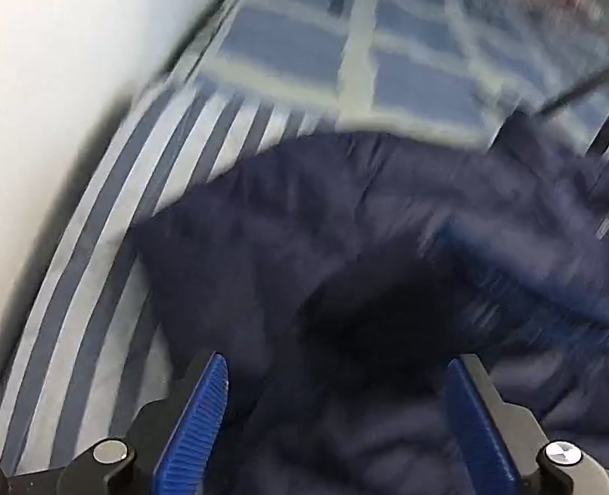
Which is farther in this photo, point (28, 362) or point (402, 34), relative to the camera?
point (402, 34)

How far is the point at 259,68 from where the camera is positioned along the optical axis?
1.226ft

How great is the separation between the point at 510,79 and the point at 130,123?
47.4cm

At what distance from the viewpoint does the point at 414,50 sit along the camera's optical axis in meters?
0.49

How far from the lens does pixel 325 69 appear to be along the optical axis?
1.327 feet

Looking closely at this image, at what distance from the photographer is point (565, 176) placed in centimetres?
34.4

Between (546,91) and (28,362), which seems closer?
(28,362)

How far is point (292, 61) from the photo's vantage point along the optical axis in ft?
1.30

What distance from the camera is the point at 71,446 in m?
0.17

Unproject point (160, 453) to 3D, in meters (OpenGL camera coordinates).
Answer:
(-0.026, -0.037, -0.075)

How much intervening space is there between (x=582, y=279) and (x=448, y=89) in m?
0.25

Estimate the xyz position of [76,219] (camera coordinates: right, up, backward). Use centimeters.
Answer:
(-11.9, 1.4, -22.3)

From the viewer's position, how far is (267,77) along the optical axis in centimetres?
37.0

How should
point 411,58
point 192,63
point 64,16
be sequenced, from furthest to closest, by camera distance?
1. point 411,58
2. point 192,63
3. point 64,16

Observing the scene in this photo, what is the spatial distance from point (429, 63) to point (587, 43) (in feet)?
1.98

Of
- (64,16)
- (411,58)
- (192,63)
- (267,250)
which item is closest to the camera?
(64,16)

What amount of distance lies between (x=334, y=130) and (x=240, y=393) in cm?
17.6

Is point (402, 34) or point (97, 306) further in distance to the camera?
point (402, 34)

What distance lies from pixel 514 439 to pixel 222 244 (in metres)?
0.18

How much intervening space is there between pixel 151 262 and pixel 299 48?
11.25 inches

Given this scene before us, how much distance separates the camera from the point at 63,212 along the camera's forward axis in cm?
24.5

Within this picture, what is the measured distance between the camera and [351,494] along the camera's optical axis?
166mm

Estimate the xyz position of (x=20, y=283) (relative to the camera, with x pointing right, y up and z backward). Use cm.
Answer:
(-14.4, -1.8, -20.4)
